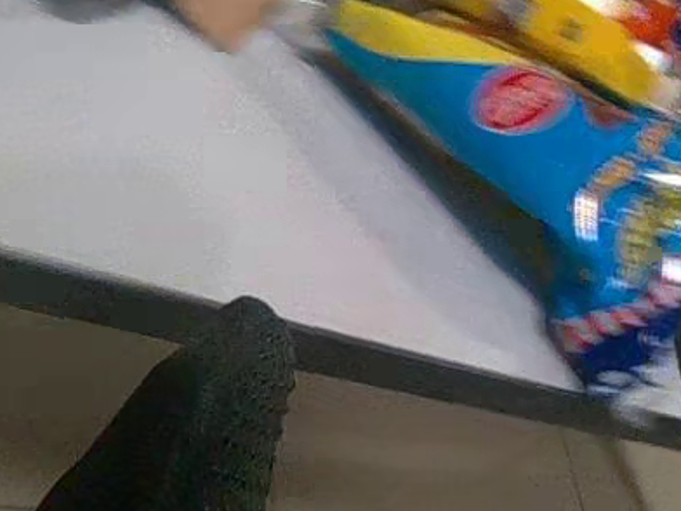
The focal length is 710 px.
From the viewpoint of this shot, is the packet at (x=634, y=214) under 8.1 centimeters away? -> No.
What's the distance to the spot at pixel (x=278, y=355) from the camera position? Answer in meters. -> I'd estimate 0.097 meters.
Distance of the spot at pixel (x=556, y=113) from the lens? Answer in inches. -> About 7.0 inches.
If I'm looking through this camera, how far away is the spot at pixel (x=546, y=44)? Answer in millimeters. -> Roughly 195 millimeters.
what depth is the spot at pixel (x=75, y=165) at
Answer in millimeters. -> Approximately 148 millimeters.
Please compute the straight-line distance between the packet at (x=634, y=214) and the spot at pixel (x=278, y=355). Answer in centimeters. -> Best guess: 11.5 centimeters.
